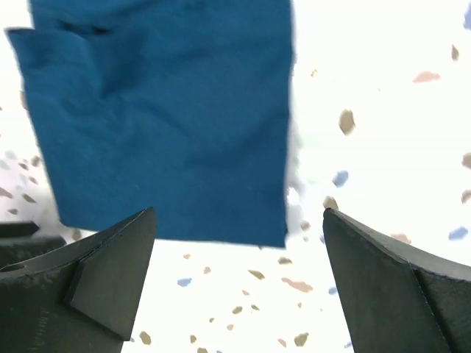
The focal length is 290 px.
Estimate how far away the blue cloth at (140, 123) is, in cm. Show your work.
Real size ~ 23.0 cm
Edges: (32, 123), (288, 123)
Apparent size = 288 - 32 = 256 px
Depth = focal length * real size / apparent size = 290 * 23.0 / 256 = 26.1 cm
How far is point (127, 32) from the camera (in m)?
0.236
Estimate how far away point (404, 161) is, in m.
0.223
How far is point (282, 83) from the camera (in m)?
0.226
